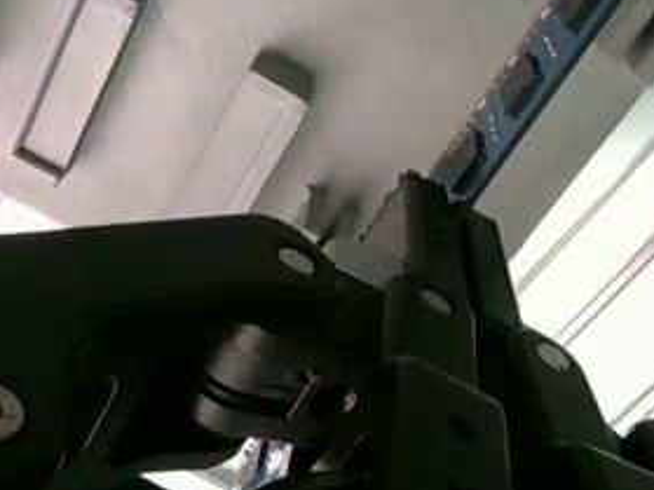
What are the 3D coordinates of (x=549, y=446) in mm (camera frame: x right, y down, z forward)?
(26, 24, 107)

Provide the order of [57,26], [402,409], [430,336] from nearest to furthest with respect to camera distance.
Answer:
[402,409], [430,336], [57,26]

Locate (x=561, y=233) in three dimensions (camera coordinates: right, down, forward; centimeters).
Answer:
(6.7, -0.3, 26.6)

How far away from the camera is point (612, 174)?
0.840 ft

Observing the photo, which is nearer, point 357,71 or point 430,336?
point 430,336

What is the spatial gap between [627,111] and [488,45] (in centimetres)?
4.1

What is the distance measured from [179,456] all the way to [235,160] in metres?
0.144

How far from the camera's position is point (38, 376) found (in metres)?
0.082

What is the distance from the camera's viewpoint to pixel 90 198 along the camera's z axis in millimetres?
267

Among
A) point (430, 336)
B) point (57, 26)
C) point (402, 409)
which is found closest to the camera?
point (402, 409)

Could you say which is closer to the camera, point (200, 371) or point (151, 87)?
point (200, 371)

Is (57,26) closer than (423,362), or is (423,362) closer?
(423,362)

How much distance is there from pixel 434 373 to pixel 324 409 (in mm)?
18

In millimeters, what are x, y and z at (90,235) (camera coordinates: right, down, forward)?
(-26, -1, 103)

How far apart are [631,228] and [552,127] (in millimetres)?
42

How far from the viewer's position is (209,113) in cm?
25.1

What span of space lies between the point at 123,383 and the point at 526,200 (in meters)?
0.174

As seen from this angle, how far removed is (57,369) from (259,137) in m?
0.164

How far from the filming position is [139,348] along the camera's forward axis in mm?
100

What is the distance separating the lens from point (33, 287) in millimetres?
92

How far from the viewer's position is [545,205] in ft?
0.838

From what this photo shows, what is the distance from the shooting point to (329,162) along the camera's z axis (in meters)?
0.255

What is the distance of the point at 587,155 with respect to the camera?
24.7cm
